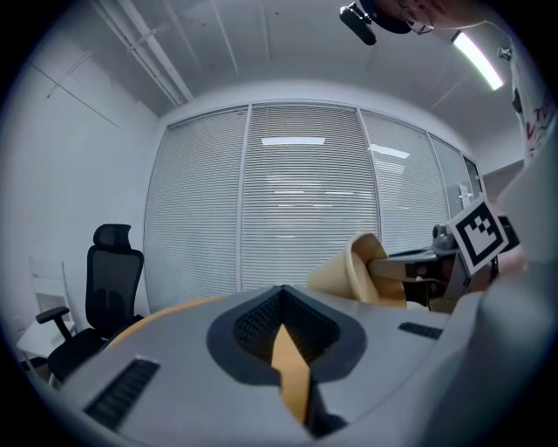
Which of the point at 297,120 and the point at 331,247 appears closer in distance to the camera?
the point at 331,247

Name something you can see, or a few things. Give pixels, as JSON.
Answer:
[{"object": "container", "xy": [354, 272]}]

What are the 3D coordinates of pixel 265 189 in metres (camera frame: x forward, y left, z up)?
(0.867, 0.097, 0.227)

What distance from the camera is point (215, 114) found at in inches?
37.20

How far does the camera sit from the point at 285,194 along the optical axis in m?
0.86

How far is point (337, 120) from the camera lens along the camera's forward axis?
886 millimetres

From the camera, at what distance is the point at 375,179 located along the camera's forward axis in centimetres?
83.0

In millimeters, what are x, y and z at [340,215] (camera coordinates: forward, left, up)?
(832, -404, 56)

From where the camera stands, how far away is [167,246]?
871mm

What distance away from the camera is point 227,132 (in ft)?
3.02

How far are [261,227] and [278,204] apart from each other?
188 millimetres

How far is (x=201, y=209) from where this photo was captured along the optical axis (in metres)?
0.88

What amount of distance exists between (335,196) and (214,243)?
885mm

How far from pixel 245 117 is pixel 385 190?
127.4cm

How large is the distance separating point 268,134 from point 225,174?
44.4cm

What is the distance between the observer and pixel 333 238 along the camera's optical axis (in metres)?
0.82
